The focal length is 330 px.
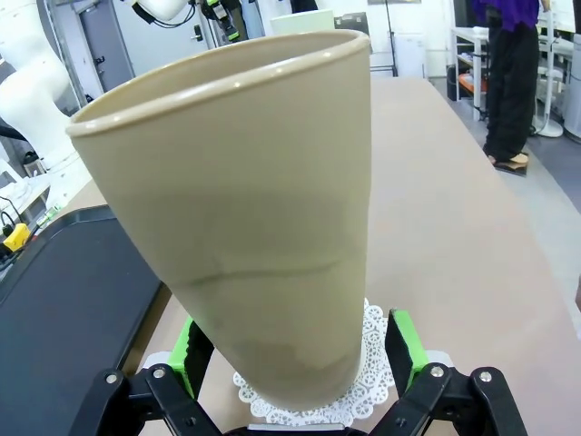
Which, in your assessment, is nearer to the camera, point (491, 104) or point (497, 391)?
point (497, 391)

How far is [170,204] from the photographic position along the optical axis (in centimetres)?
6.4

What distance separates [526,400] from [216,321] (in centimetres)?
15.7

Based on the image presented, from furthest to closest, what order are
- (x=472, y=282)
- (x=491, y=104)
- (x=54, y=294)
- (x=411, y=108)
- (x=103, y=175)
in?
(x=491, y=104), (x=411, y=108), (x=54, y=294), (x=472, y=282), (x=103, y=175)

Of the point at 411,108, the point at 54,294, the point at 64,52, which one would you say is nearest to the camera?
the point at 54,294

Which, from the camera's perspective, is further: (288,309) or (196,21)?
(196,21)

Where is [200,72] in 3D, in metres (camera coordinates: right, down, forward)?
(-0.033, -0.054, 0.104)

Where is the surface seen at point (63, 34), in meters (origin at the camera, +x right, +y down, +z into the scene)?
(-2.401, -1.994, 2.369)

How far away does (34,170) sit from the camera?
2.133m

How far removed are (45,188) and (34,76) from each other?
1.639ft

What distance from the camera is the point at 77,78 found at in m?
2.770

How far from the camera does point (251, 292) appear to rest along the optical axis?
0.276ft

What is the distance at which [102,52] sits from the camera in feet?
11.084

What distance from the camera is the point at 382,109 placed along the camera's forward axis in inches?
18.13

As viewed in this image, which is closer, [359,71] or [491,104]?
[359,71]

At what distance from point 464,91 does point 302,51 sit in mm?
3305

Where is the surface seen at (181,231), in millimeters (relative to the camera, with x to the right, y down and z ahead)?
(-25, 1, 69)

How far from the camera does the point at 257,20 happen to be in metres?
3.214

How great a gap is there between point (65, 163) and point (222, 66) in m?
0.674

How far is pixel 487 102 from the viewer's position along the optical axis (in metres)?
1.860

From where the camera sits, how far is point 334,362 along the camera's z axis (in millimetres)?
122

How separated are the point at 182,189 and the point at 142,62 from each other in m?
4.461

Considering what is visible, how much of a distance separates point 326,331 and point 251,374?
0.132ft
